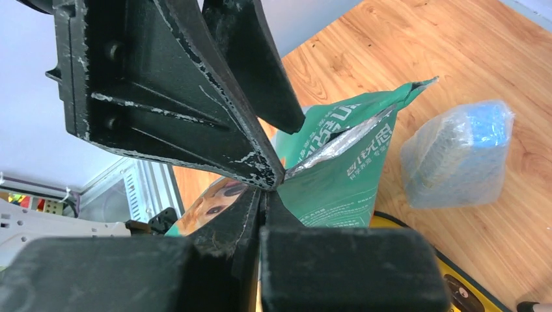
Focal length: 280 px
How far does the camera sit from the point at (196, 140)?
11.5 centimetres.
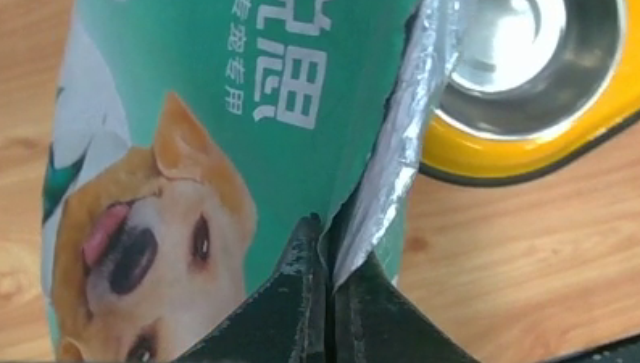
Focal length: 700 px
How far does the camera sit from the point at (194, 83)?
17.6 centimetres.
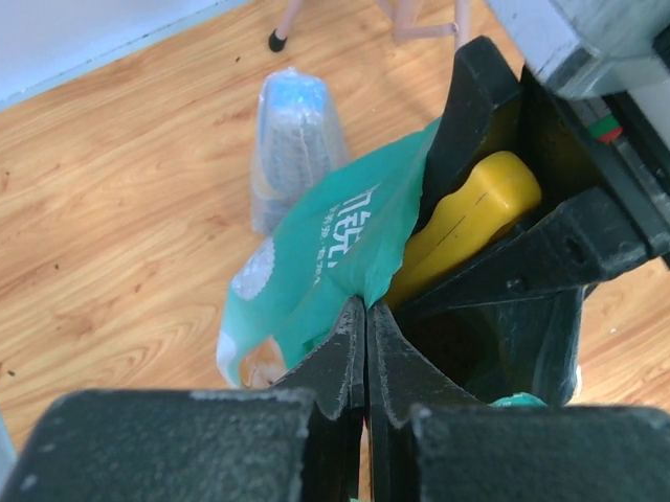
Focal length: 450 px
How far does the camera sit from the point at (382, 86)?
55.1 centimetres.
